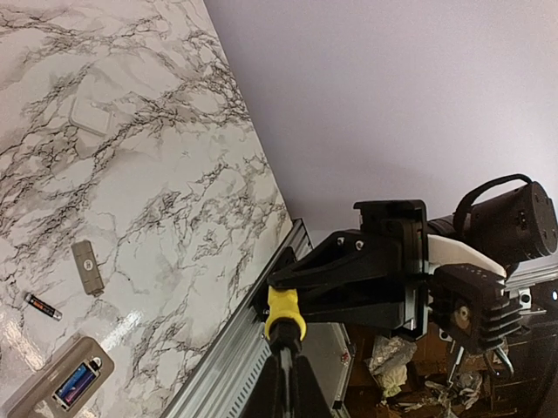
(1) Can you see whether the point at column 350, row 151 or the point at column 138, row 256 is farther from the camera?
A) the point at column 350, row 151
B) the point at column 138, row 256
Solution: A)
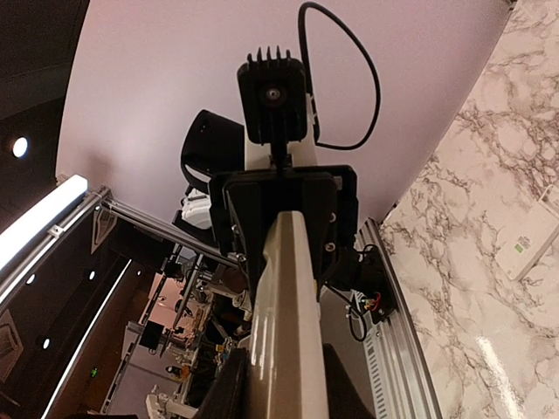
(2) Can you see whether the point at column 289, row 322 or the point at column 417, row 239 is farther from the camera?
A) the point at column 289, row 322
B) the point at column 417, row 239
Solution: B)
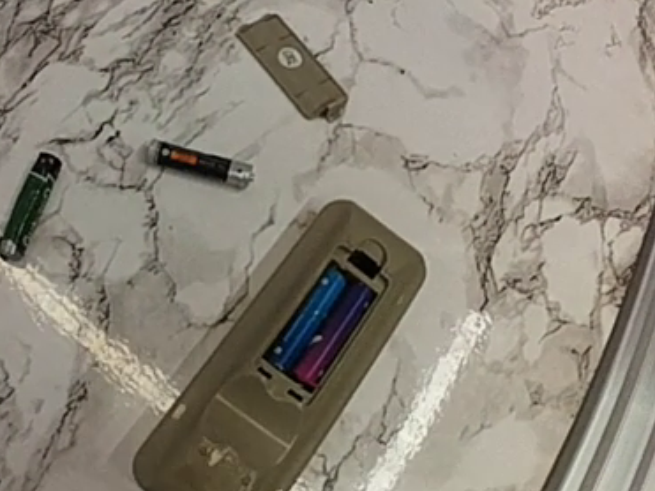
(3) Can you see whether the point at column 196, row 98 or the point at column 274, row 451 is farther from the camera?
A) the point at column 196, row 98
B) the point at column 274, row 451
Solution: A)
